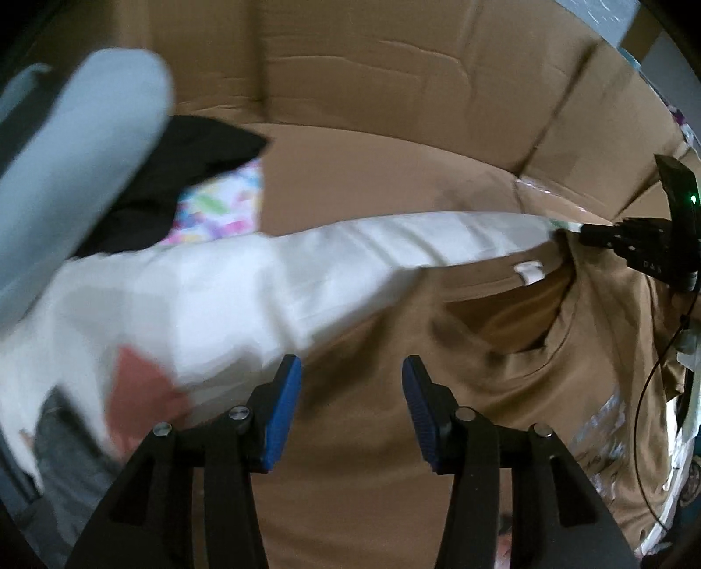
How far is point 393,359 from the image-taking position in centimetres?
14.4

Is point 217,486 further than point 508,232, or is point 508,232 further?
point 508,232

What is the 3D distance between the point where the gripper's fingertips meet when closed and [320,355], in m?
0.019

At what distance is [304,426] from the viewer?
130 millimetres

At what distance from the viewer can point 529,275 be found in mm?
176

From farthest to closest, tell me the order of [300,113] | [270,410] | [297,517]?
[300,113]
[297,517]
[270,410]

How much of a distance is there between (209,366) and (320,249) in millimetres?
92

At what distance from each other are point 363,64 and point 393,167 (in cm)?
11.3

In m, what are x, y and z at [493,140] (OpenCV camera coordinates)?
(0.160, -0.175, 0.236)

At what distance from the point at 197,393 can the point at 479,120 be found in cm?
33.5

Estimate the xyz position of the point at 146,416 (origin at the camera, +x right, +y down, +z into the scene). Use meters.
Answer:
(-0.117, 0.069, 0.111)

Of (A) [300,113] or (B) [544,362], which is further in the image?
(A) [300,113]

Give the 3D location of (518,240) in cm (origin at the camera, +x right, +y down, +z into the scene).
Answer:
(13.5, -4.5, 18.4)

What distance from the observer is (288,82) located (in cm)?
20.9

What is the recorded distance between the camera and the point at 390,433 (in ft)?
0.435

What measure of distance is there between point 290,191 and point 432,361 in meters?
0.166

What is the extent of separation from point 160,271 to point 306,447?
0.133m

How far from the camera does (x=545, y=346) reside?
15.9 cm

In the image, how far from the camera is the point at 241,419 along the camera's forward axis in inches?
2.84

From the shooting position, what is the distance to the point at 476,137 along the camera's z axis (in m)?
0.238

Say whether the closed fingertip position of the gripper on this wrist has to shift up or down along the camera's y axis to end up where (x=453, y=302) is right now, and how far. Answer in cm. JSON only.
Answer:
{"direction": "up", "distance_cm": 3.1}

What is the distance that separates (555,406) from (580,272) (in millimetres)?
131

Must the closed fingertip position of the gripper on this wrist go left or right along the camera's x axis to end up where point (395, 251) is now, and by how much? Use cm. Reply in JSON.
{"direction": "right", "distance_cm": 2.8}

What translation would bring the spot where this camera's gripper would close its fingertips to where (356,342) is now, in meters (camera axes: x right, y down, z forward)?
(0.004, -0.010, 0.014)

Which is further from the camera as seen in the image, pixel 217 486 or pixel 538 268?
pixel 538 268

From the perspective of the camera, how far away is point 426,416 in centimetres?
8.0

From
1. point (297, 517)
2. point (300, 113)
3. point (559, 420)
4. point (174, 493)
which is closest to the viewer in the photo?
point (174, 493)
